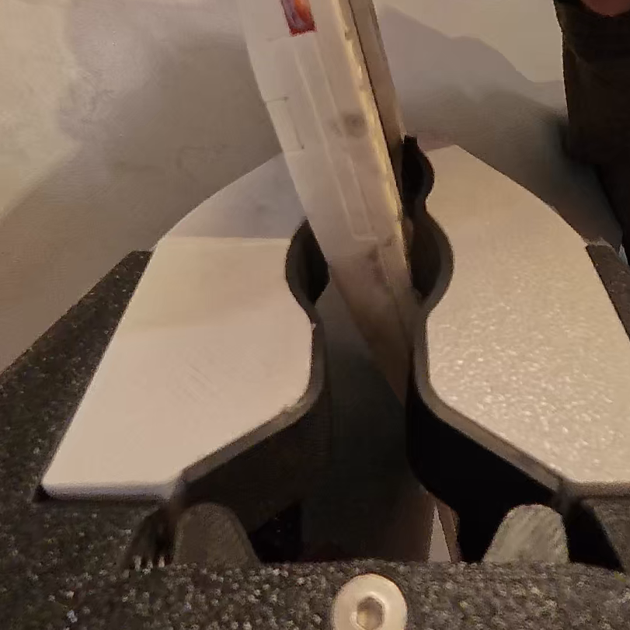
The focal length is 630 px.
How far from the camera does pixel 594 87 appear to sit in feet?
0.865

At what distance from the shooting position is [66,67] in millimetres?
164

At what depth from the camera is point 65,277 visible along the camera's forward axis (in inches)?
5.86

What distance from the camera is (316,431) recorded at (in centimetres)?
7.9

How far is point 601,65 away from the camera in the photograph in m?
0.245

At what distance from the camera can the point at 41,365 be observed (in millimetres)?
82

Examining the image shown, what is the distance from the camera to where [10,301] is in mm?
141

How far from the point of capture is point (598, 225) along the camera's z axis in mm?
317
